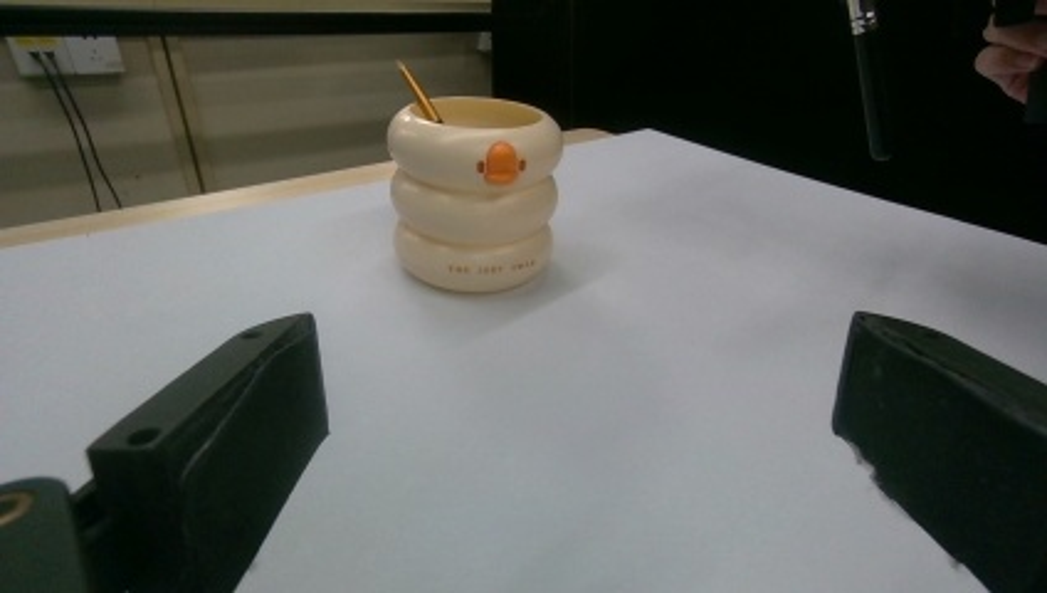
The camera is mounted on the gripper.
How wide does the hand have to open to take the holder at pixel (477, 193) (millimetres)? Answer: 97 millimetres
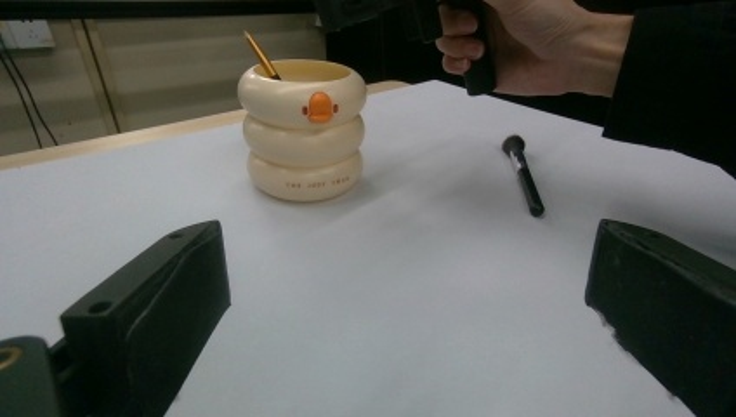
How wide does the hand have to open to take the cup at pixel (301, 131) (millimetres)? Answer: 96 millimetres
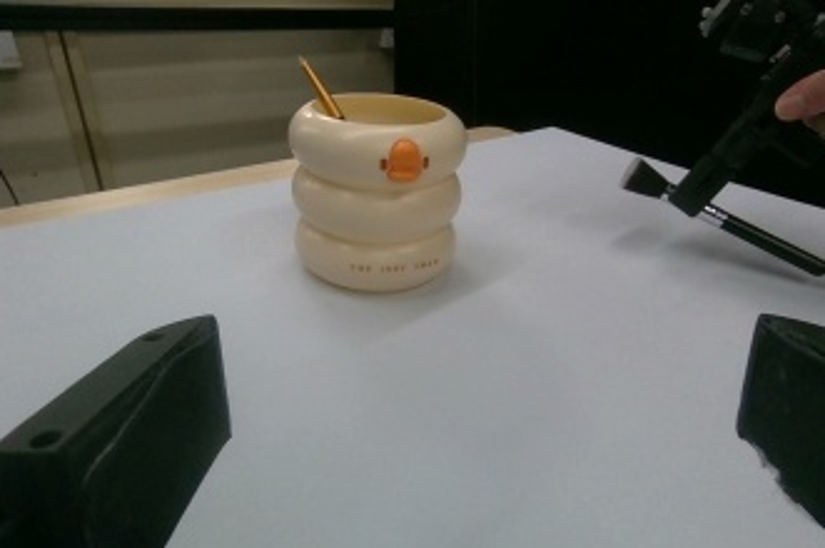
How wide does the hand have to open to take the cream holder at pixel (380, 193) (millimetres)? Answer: 96 millimetres
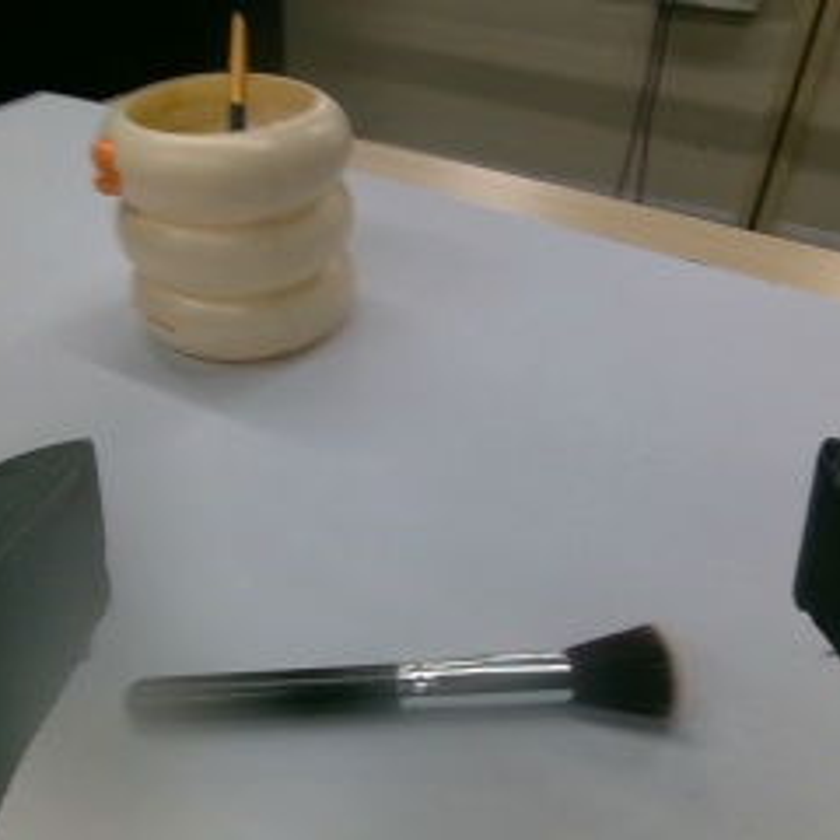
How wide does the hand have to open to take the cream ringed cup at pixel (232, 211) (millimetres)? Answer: 96 millimetres
